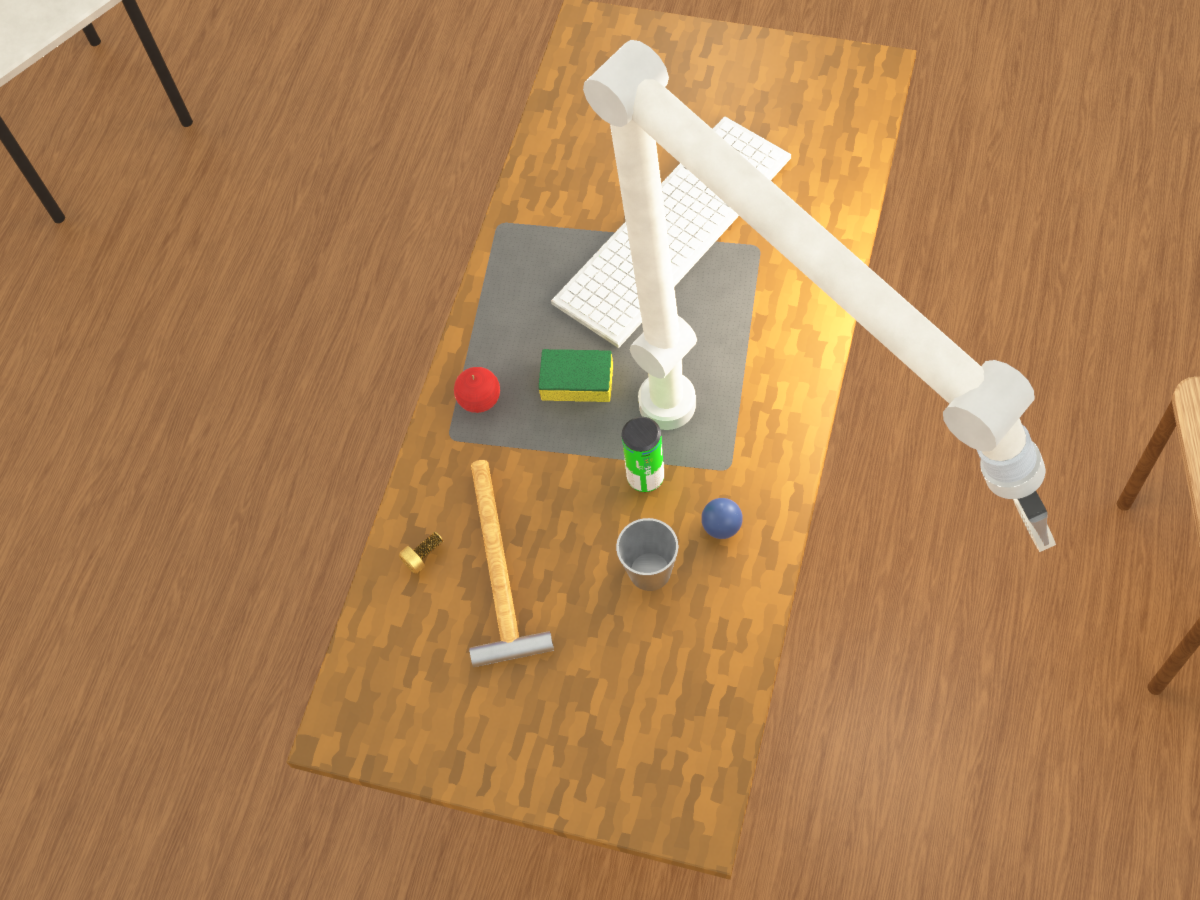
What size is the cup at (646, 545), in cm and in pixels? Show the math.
Physical span ≈ 9.3 cm
Opposite edges: (635, 585), (655, 519)
Span in pixels = sqrt((655 - 635)^2 + (585 - 519)^2) = 69 px
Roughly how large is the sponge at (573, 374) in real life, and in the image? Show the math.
Physical span ≈ 10.3 cm
Opposite edges: (540, 374), (611, 376)
Span in pixels = sqrt((611 - 540)^2 + (376 - 374)^2) = 71 px
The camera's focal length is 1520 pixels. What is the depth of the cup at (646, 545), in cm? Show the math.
Distance = focal length * physical span / span in pixels = 1520 * 9.3 / 69 = 204.9 cm
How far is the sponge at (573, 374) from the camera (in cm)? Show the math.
Distance = focal length * physical span / span in pixels = 1520 * 10.3 / 71 = 220.5 cm
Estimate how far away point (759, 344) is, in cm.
224.6
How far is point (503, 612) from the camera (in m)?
2.053
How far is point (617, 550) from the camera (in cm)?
201.6
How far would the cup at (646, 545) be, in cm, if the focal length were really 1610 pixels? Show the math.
Distance = focal length * physical span / span in pixels = 1610 * 9.3 / 69 = 217.0 cm
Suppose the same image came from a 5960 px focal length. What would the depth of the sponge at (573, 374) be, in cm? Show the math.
Distance = focal length * physical span / span in pixels = 5960 * 10.3 / 71 = 864.6 cm
